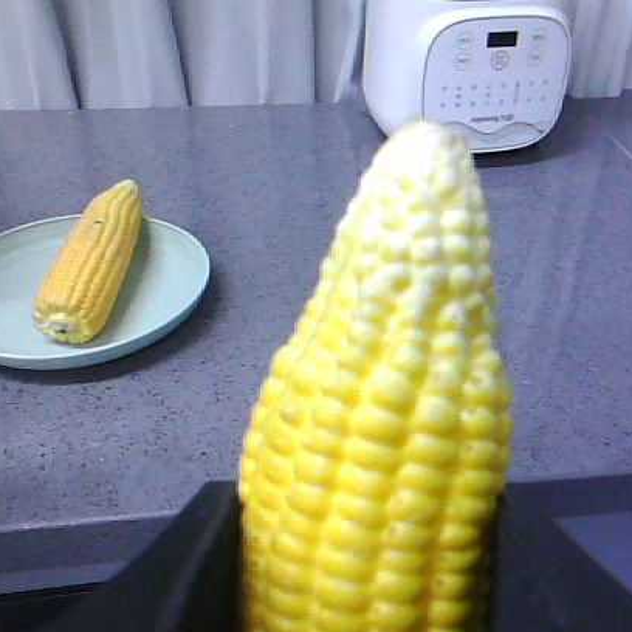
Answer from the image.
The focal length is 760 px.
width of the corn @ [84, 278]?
Somewhere near 2 inches.
